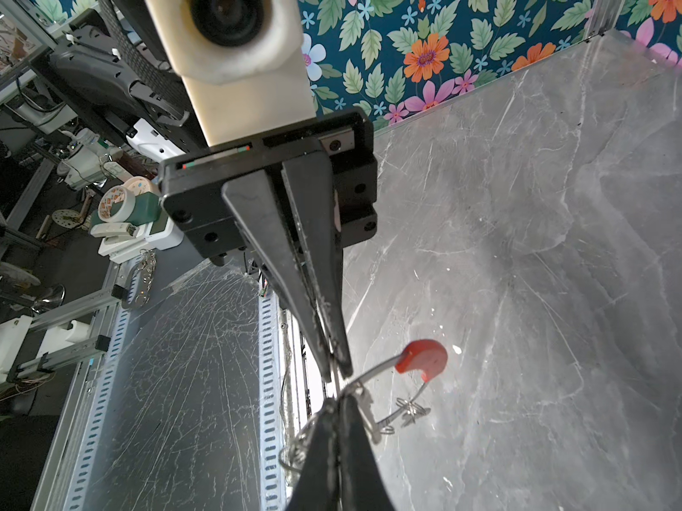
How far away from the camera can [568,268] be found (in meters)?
0.416

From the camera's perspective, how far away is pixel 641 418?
0.325 metres

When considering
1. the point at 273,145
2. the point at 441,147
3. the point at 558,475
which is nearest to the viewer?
the point at 273,145

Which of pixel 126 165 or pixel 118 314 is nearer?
pixel 118 314

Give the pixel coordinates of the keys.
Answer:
(407, 409)

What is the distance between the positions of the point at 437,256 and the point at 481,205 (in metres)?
0.118

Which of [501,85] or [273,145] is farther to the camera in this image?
[501,85]

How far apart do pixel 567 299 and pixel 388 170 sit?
37.6 cm

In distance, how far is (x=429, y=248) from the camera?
0.502 m

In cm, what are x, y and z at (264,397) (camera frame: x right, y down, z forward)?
(-12.4, 21.5, 47.2)

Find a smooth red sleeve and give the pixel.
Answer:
(422, 358)

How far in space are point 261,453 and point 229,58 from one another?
1.615ft

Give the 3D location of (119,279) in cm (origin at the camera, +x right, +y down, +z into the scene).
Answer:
(-56.9, 5.6, 73.5)

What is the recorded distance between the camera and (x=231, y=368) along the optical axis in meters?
0.515

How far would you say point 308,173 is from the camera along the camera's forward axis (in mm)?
118

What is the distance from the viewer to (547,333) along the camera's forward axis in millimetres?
389

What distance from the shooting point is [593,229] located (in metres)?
0.428

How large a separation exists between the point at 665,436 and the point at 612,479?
0.235 ft

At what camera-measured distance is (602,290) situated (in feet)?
1.280
